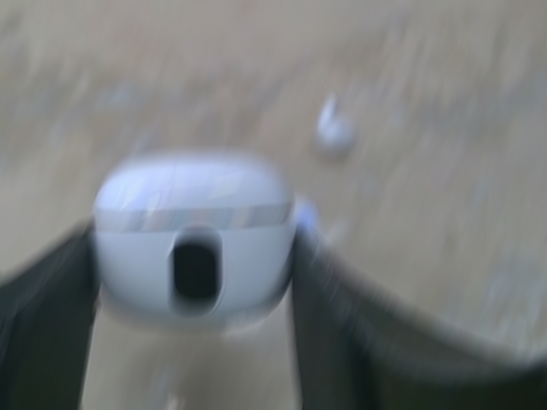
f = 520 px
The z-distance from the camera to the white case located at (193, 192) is 13.0 cm.
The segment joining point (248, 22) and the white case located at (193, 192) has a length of 19.7 cm.
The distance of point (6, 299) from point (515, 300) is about 20.0 cm.
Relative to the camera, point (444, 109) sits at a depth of 27.5 cm.
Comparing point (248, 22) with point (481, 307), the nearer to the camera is point (481, 307).
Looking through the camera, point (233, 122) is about 26.1 cm away.
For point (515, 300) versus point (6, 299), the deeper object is point (515, 300).
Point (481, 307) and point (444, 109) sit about 10.4 cm from each other.
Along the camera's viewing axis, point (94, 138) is 25.1 cm out.
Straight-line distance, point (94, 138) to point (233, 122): 7.0 cm.
